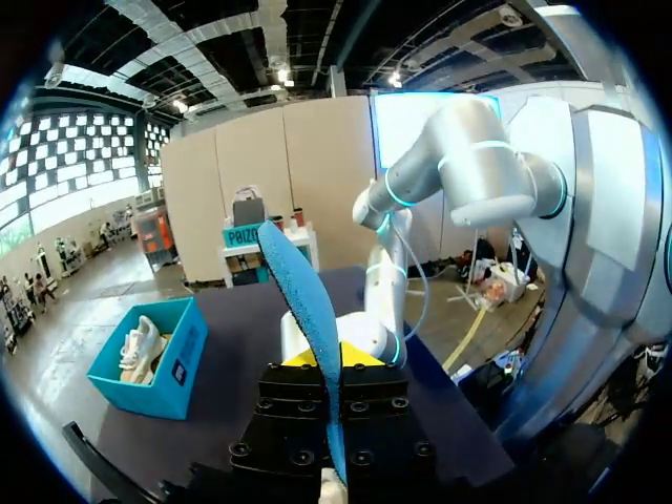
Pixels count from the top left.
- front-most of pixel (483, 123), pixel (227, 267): pixel (483, 123)
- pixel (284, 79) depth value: 4.19 m
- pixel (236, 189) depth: 2.05 m
